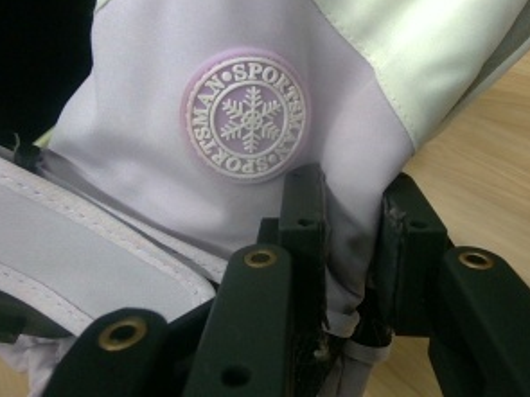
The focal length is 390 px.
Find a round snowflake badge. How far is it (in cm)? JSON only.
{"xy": [245, 96], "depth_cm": 8.9}
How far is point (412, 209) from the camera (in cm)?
8.5
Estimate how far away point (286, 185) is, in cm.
9.2
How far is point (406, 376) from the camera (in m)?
0.236
